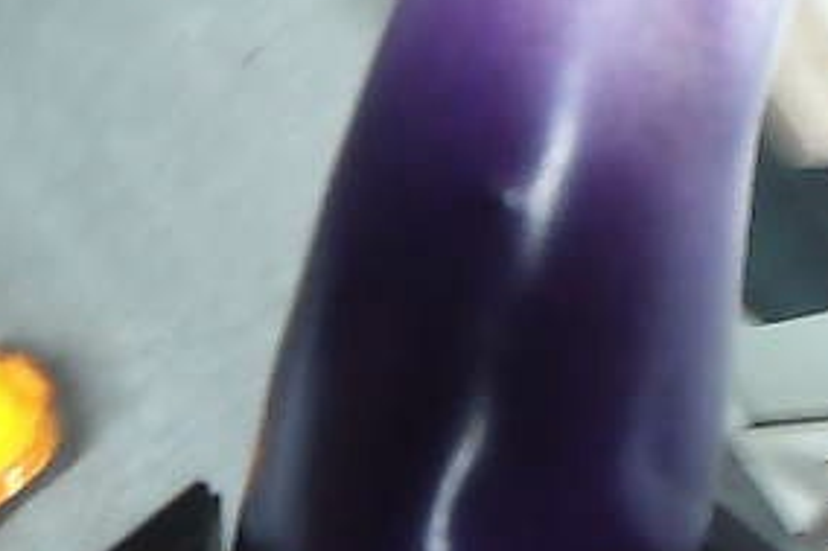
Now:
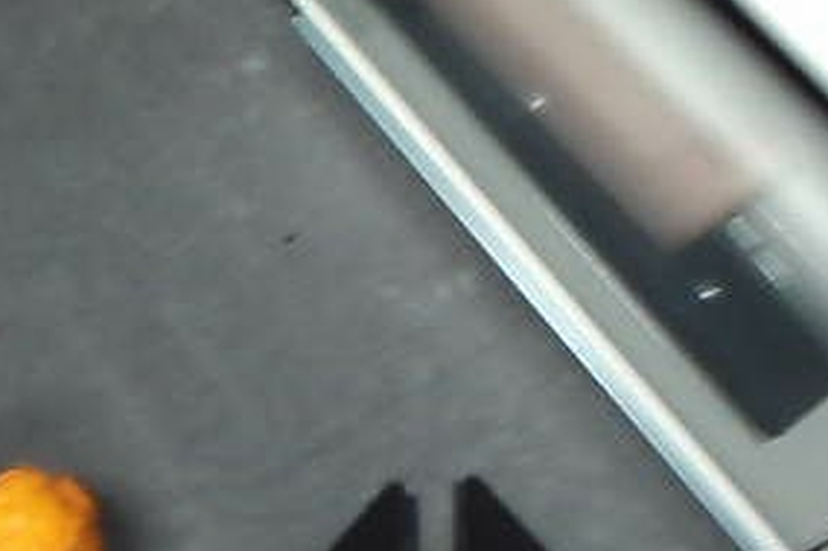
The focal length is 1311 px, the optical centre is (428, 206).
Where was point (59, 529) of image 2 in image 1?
[13, 427]
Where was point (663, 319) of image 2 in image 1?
hidden
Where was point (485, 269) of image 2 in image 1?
hidden
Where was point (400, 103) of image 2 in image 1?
out of view
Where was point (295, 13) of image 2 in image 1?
out of view
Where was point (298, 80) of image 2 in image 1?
out of view
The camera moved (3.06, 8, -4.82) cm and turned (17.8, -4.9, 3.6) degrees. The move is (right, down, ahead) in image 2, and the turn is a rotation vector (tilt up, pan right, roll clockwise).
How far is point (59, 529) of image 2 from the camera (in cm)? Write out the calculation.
Match in image 1: (13, 427)
Lens distortion: small
Without the rotation = (13, 427) rotated by (-17.8, 4.9, -3.6) degrees = (125, 899)
Shift in y = 899 - 529 = 370 px
Pixels from centre = 899 - 206 = 693 px
Depth = (focal length * move down - pixels from centre * move ahead) / shift = (1311 * 8 - 693 * (-4.82)) / 370 = (10488 - (-3340.26)) / 370 = 13828.26 / 370 = 37.4 cm
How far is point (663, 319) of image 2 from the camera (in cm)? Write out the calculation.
Match in image 1: hidden, so can't triangulate
Depth by eye ~ 42.7 cm
